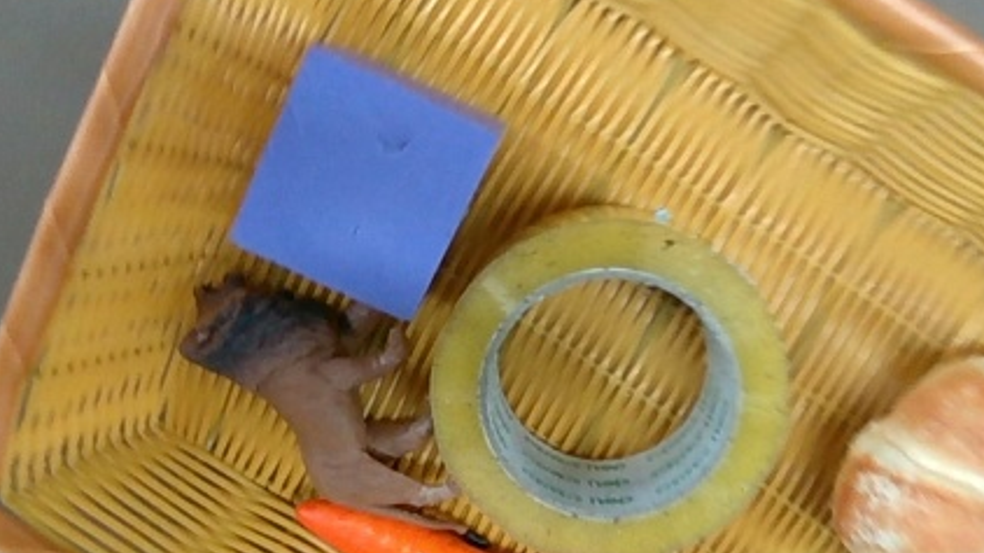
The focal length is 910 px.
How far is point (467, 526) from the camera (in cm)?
33.4
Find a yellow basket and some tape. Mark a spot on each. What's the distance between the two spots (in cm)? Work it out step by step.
Yellow basket: at (66, 241), depth ≈ 26.3 cm
Tape: at (612, 236), depth ≈ 26.7 cm
Difference across the image ≈ 16.0 cm
Depth difference = 26.7 − 26.3 = 0.4 cm
Total distance = √(difference across the image² + depth difference²) = √(16.0² + 0.4²) = 16.0 cm
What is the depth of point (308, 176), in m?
0.255
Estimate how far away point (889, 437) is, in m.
0.293
